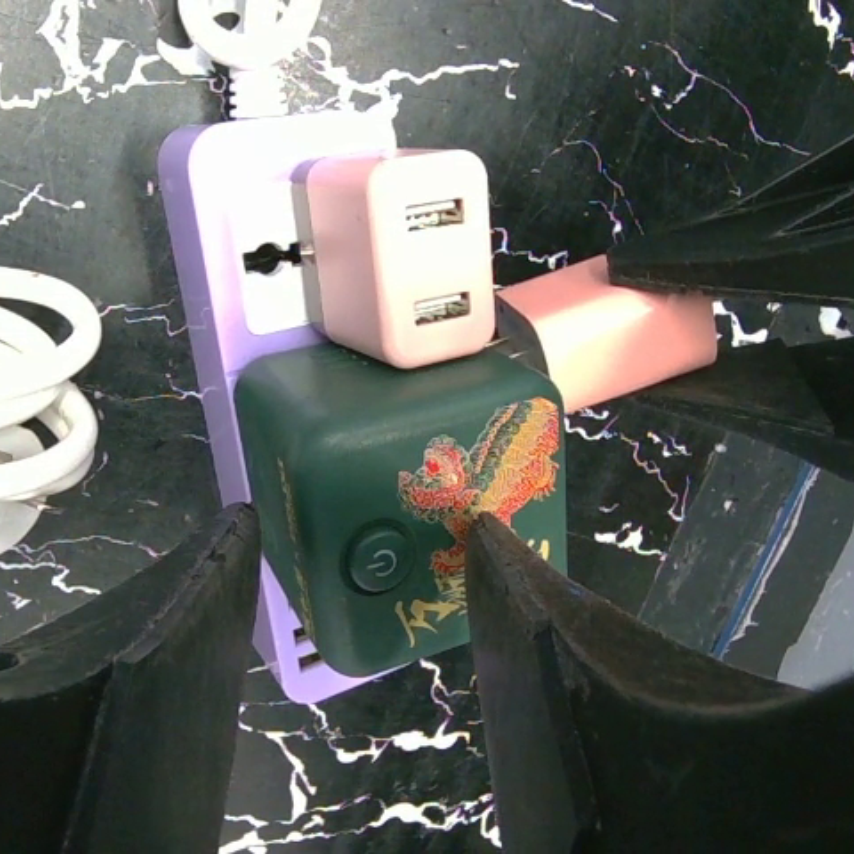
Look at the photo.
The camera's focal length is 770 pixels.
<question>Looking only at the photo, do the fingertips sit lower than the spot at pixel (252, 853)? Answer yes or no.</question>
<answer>No</answer>
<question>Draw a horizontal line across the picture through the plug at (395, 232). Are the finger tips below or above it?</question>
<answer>Below</answer>
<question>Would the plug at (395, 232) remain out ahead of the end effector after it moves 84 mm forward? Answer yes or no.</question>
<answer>No</answer>
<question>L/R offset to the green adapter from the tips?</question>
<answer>Right 6 mm</answer>
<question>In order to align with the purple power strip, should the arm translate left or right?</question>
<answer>Left</answer>
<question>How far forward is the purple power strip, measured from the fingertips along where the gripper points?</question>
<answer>68 mm</answer>
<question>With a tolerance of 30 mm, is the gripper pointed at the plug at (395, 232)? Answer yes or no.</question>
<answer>No</answer>
